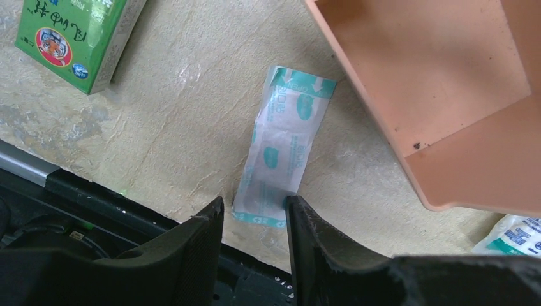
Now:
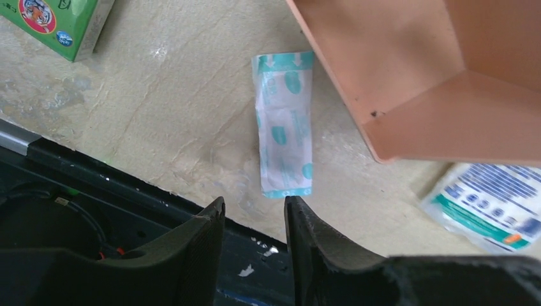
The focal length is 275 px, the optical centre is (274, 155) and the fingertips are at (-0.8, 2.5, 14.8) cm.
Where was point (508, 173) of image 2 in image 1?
out of view
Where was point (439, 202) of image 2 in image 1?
[498, 248]
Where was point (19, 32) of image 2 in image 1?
[39, 65]
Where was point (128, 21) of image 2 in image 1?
[146, 50]
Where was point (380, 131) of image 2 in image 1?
[424, 164]
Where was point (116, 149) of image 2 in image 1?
[133, 181]
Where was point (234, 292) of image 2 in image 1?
out of view
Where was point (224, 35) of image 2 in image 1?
[247, 61]
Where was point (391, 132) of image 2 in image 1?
[438, 166]
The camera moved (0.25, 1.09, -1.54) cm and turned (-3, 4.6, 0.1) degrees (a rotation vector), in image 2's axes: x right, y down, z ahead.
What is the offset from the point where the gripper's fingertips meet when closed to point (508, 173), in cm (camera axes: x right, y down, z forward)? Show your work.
In image 1: out of view, so can't triangulate
Estimated depth: about 15.2 cm
Right of the camera: about 13.1 cm
Down from the camera: about 1.0 cm
From the fingertips = (right, down, depth) - fingertips = (13.1, 1.0, 15.2) - (-0.8, 2.5, 14.8) = (13.9, -1.5, 0.4) cm
Between the fingers? no
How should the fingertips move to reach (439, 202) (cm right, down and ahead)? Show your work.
In image 1: (498, 248)
Lens distortion: small
With the camera's turn undone = (498, 248) rotated by (3, -4.6, -0.1) degrees = (461, 227)
Disparity in y = 227 - 202 = 25 px
Pixels from centre = 227 - 155 = 72 px
Depth = (focal length * move down - pixels from centre * move ahead) / disparity = (275 * 1.09 - 72 * (-1.54)) / 25 = (299.75 - (-110.88)) / 25 = 410.63 / 25 = 16.4 cm
Right of the camera: about 10.0 cm
Down from the camera: about 2.8 cm
From the fingertips = (right, down, depth) - fingertips = (10.0, 2.8, 16.4) - (-0.8, 2.5, 14.8) = (10.8, 0.3, 1.6) cm
Between the fingers? no
